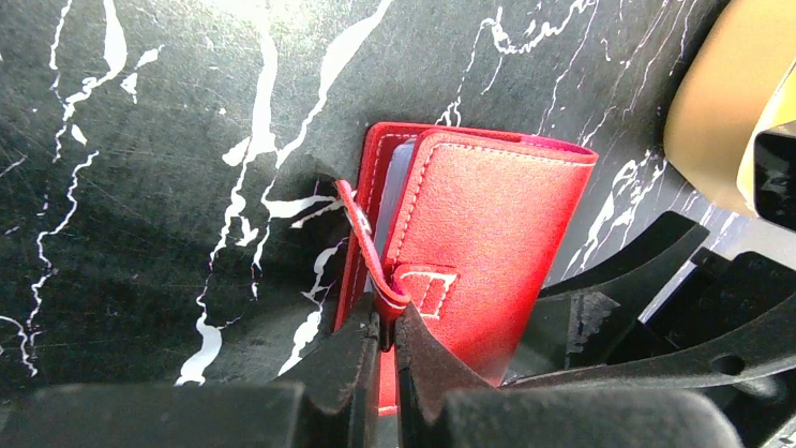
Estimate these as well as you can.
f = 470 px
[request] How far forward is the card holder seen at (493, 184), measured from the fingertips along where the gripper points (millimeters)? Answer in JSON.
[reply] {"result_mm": 19}
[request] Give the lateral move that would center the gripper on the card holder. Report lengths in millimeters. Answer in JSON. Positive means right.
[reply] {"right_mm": 32}
